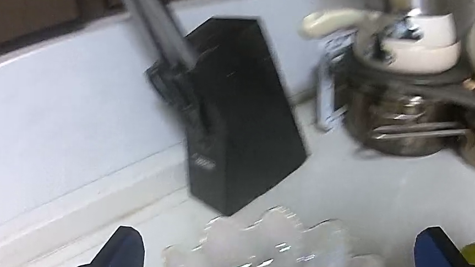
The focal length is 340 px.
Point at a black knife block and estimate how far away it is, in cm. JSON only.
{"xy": [244, 144], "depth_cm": 40.0}
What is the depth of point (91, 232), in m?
0.393
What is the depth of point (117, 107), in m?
0.391
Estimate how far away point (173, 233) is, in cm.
39.8
